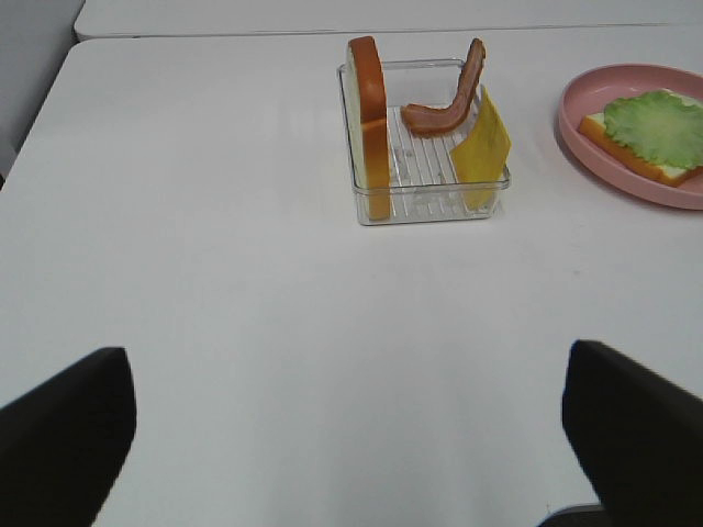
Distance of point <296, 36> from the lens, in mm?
About 692 mm
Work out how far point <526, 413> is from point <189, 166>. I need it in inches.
About 14.7 in
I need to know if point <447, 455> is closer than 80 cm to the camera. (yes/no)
Yes
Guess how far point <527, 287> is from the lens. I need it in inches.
About 17.5 in
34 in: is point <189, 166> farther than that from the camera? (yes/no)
No
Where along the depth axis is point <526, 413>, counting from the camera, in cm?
About 37.5 cm
